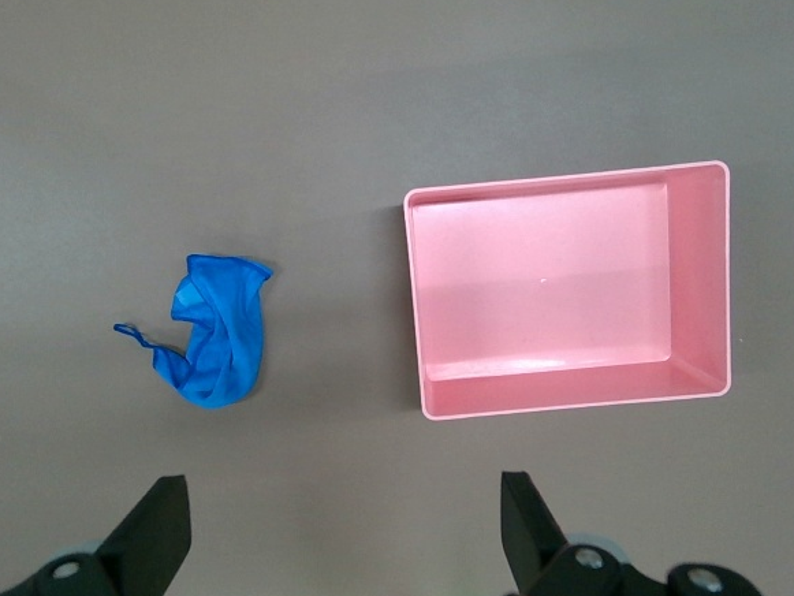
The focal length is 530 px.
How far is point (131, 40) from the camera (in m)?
0.607
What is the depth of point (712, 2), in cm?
58.2
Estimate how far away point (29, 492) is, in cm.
69.1
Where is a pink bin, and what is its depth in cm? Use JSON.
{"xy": [576, 289], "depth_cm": 63.2}
